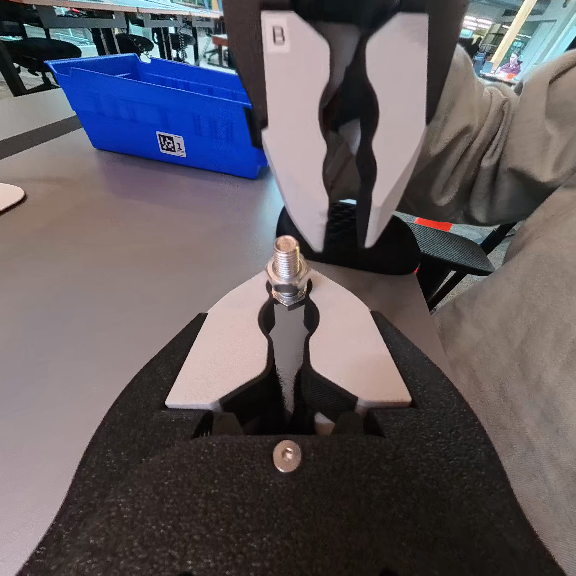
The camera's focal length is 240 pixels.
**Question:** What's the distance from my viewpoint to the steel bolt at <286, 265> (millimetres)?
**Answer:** Close to 91 mm.

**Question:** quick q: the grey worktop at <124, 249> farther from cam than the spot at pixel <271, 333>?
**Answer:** Yes

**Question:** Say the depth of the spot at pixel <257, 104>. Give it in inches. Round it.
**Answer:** About 4 in.

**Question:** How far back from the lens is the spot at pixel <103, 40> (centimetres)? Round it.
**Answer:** I'd estimate 219 cm.

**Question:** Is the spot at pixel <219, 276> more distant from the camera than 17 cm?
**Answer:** Yes

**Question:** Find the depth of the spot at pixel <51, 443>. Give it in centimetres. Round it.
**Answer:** The camera is 14 cm from the spot at pixel <51, 443>.

